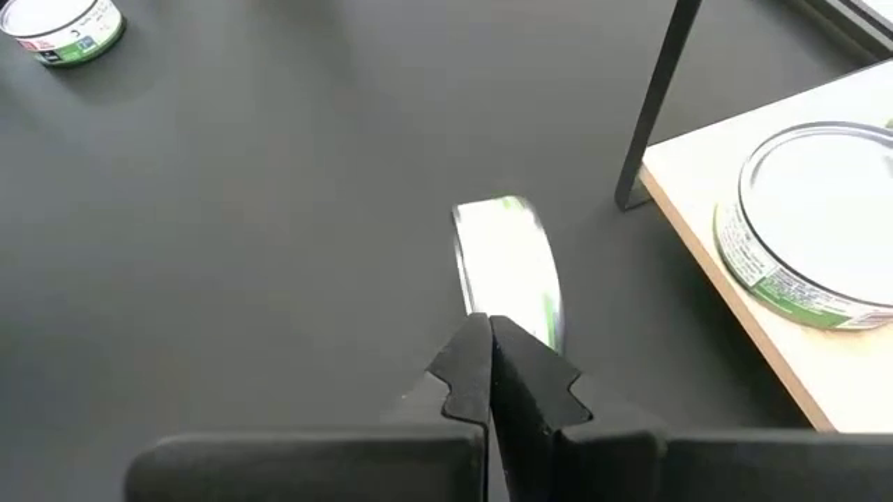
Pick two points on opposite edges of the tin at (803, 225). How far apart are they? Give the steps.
Real size ~ 8.7 cm
Opposite edges: (803, 124), (803, 324)
Apparent size = 324 - 124 = 200 px
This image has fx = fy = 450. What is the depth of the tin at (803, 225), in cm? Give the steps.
Distance from the camera = focal length * real size / apparent size = 450 * 8.7 / 200 = 19.6 cm
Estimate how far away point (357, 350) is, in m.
0.252
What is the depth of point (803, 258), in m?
0.170
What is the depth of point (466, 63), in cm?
34.9
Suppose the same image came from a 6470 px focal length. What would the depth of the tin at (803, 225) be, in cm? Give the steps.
Distance from the camera = focal length * real size / apparent size = 6470 * 8.7 / 200 = 281.4 cm
